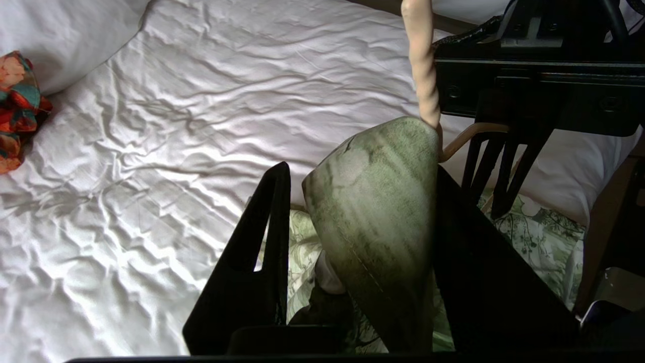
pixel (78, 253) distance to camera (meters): 0.536
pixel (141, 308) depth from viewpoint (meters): 0.474
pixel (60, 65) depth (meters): 0.734
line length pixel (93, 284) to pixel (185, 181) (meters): 0.210
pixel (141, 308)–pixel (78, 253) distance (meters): 0.166
